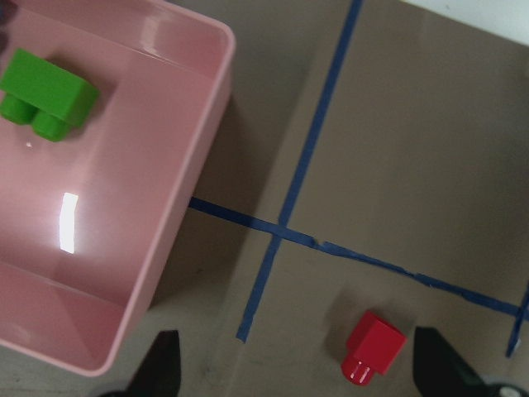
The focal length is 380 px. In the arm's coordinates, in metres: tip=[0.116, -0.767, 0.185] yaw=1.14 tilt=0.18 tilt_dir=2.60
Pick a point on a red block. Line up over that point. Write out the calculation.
Red block: pixel (374, 347)
Where the gripper would land: (276, 276)
Gap right in the image ≈ 0.078 m
Gap up in the image ≈ -0.058 m
Image right, in the arm's axes = (cos(yaw), sin(yaw)) = (cos(1.14), sin(1.14)) = (0.418, 0.909)
Image up, in the arm's axes = (-sin(yaw), cos(yaw)) = (-0.909, 0.418)
Move = gap right * image right + gap up * image up = 0.078 * (0.418, 0.909) + (-0.058) * (-0.909, 0.418) = (0.085, 0.047) m
Goal = tip + move = (0.116, -0.767) + (0.085, 0.047) = (0.201, -0.720) m
Length of the move = sqrt(0.085^2 + 0.047^2) = 0.097 m
Lined up to begin with (within 0.02 m)? 0.097 >= 0.02, so no
